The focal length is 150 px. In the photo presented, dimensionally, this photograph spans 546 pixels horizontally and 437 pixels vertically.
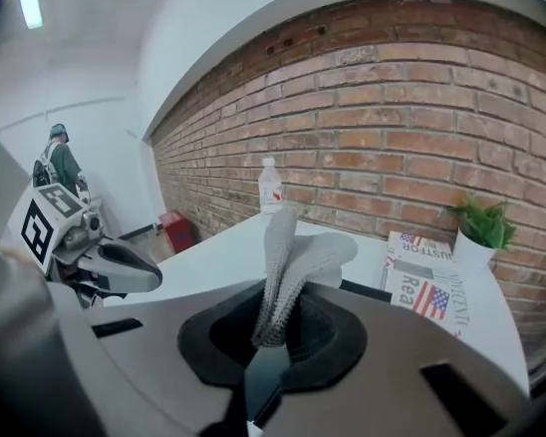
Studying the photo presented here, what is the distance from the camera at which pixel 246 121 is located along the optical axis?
53.9 cm

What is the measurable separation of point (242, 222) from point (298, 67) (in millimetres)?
571

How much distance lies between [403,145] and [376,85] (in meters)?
0.166

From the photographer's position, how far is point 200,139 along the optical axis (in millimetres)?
802

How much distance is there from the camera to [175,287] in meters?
0.289

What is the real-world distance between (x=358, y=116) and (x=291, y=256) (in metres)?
0.409

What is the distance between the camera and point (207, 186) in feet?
3.034

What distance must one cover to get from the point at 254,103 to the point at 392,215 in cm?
60.6

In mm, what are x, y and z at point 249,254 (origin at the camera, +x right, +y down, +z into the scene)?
(-62, 97, 394)

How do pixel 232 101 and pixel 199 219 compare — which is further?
pixel 199 219

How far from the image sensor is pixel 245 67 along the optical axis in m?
0.434

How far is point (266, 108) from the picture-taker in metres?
0.460

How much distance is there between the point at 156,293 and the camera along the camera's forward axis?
0.269m

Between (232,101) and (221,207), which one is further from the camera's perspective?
(221,207)

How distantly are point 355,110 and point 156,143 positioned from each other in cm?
224.4

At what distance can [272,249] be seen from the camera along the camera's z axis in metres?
0.111

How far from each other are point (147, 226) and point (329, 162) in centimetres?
286.4

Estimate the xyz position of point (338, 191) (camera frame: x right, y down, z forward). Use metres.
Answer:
(0.195, -0.080, 0.421)

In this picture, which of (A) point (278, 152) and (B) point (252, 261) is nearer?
(B) point (252, 261)

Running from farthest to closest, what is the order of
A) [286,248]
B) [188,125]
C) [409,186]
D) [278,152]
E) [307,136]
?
[188,125], [278,152], [307,136], [409,186], [286,248]

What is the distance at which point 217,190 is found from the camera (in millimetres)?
857

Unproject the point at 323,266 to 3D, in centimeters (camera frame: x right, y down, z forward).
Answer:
(3.3, 3.2, 9.5)

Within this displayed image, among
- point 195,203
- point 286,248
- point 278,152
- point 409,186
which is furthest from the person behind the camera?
point 195,203
